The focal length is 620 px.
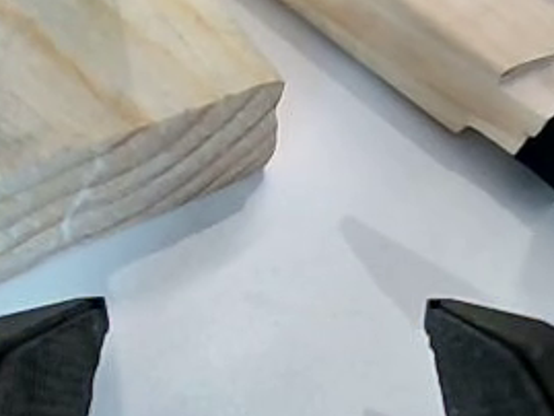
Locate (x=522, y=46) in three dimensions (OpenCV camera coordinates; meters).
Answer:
(0.050, -0.033, 0.135)

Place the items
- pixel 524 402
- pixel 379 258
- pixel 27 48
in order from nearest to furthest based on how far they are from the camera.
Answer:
pixel 524 402 < pixel 27 48 < pixel 379 258

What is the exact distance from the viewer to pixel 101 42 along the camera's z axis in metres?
0.10

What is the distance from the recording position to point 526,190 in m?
0.14

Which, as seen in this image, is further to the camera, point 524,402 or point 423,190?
point 423,190

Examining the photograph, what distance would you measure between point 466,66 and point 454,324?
6.6 cm

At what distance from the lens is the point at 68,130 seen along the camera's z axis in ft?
0.30

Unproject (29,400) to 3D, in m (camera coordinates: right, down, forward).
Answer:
(-0.028, 0.022, 0.069)

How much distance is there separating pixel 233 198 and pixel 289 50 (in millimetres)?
47

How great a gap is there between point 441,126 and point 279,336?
0.228 feet

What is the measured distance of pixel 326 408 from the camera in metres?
0.10

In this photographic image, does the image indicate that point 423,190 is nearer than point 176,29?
No

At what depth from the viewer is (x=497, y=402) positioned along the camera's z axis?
73mm

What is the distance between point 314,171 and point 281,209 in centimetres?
1.3

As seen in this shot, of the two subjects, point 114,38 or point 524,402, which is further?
point 114,38

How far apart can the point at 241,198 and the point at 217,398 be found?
0.04 meters

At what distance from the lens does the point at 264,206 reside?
126 millimetres

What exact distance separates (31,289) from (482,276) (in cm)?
8.6

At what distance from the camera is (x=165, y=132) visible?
0.329 ft

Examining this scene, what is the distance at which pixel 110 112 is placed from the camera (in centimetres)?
9.5

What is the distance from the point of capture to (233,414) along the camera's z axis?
9.9 centimetres

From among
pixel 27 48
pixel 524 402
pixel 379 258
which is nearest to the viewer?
pixel 524 402

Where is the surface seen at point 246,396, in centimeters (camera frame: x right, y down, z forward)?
(-0.5, 3.2, 10.1)
